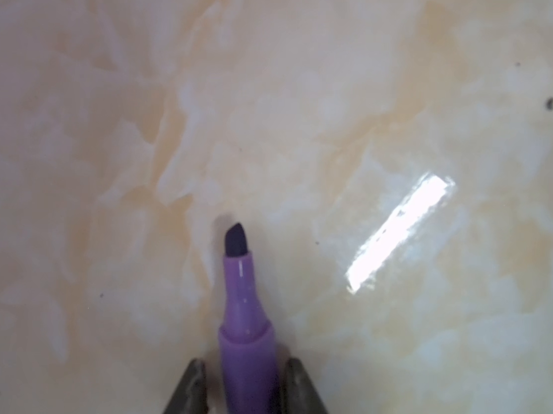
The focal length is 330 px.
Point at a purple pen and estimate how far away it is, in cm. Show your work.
Pixel: (246, 334)
Endpoints: (221, 358), (276, 352)
Size in the image = √((276 − 221)² + (358 − 352)²) = 55 px
Physical size ≈ 1.4 cm
Depth = focal length × physical size ÷ size in the image = 330 × 1.4 ÷ 55 = 8.4 cm
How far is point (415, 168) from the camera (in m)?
0.09
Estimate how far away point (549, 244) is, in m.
0.09
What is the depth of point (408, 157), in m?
0.09
